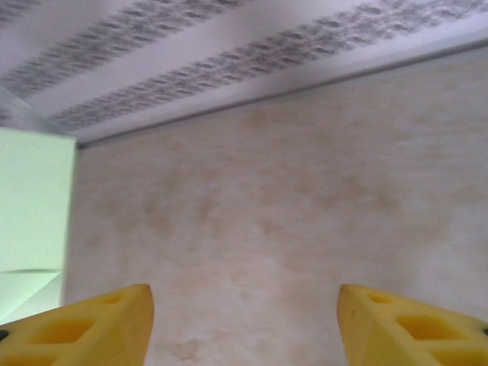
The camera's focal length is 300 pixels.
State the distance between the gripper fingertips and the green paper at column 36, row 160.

~20.4 centimeters

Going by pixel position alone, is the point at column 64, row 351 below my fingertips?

yes

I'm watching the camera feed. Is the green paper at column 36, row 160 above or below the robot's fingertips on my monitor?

above

